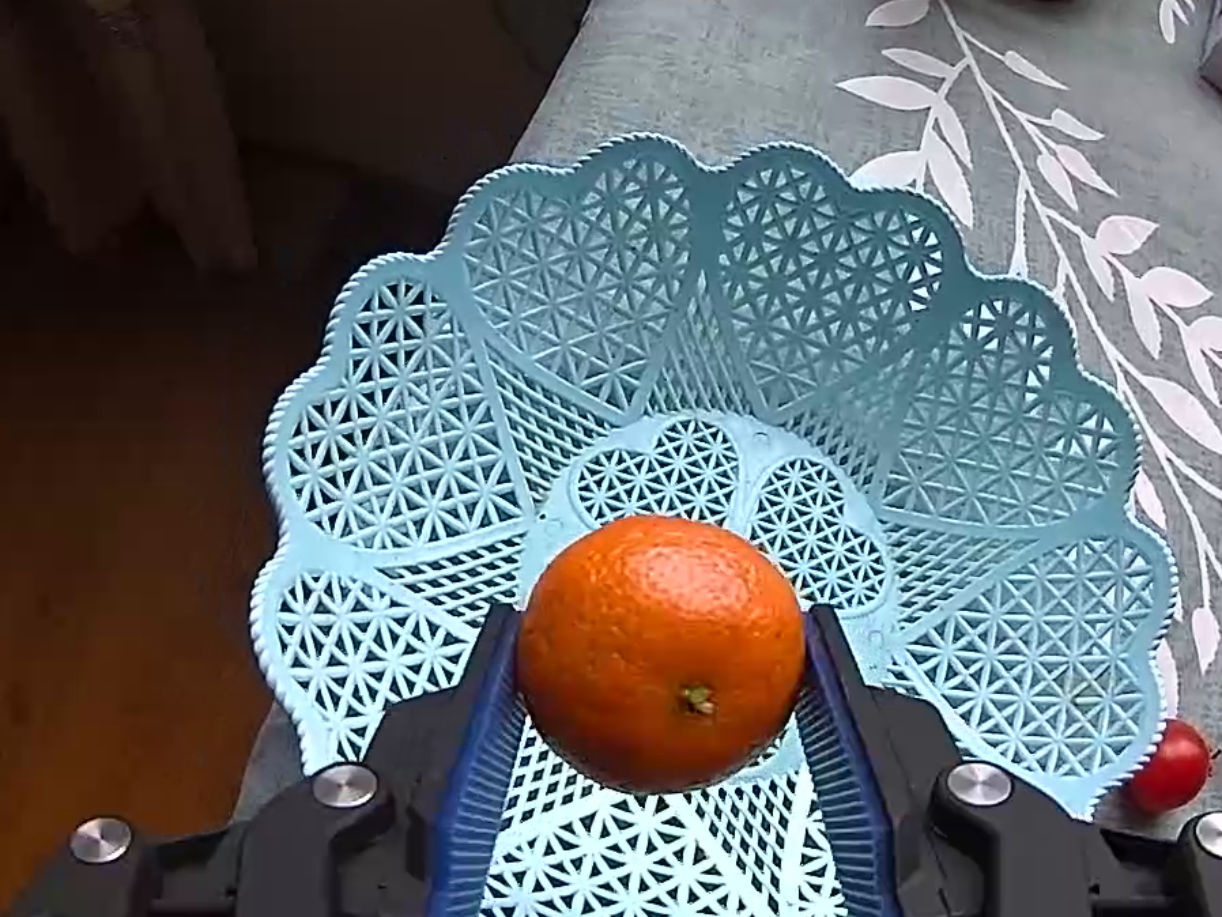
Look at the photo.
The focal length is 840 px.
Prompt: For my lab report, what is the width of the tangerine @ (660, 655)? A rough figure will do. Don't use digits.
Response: Thirty-seven millimetres

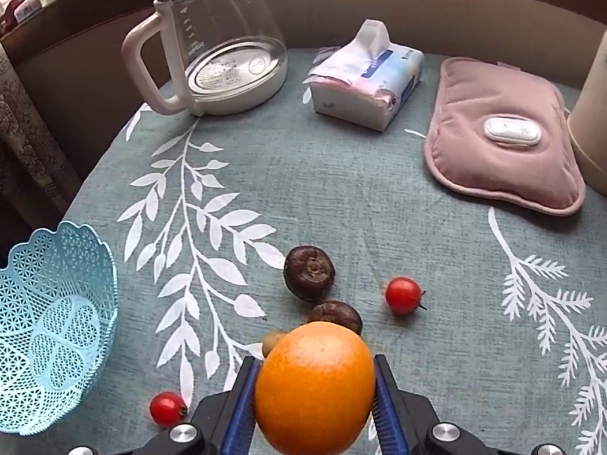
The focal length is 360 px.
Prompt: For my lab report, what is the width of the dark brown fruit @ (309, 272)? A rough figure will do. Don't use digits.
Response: Forty millimetres

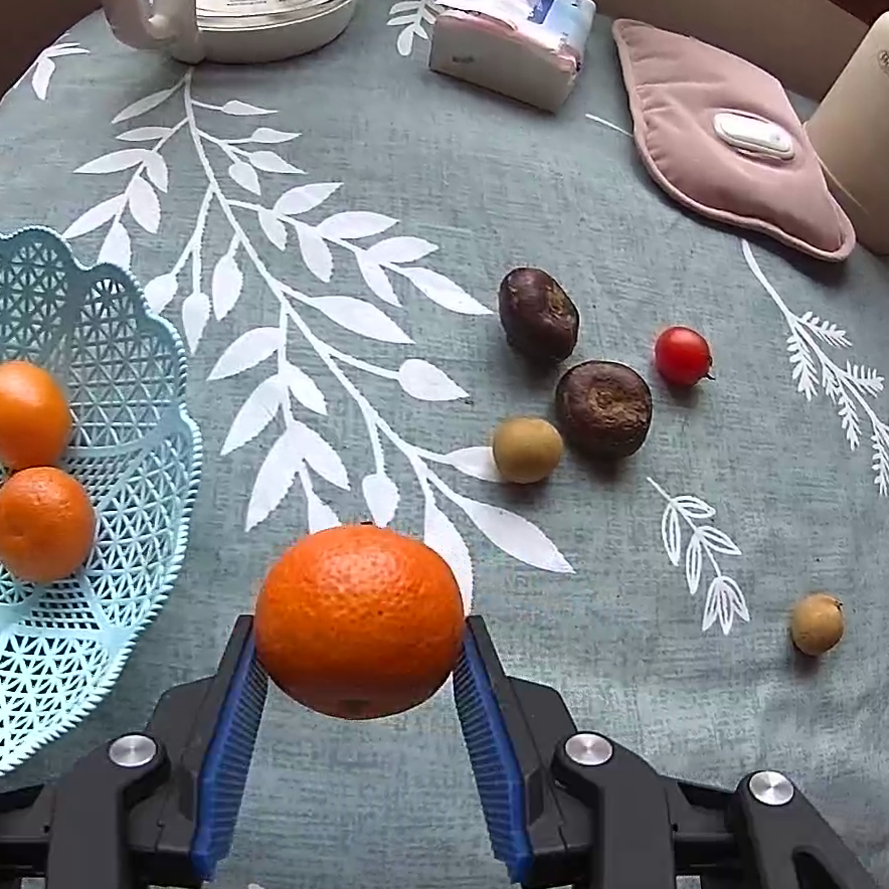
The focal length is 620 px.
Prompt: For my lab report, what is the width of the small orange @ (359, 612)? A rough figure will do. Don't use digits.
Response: Thirty-six millimetres

